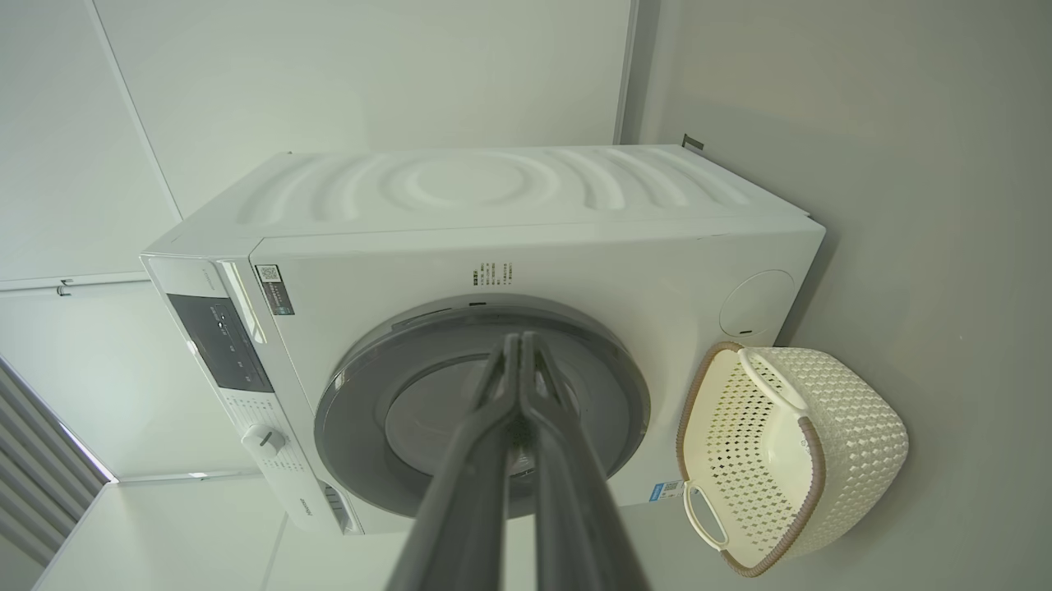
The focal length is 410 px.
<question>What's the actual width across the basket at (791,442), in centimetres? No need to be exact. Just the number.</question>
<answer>30</answer>
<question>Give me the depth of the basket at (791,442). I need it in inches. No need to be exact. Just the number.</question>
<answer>24</answer>
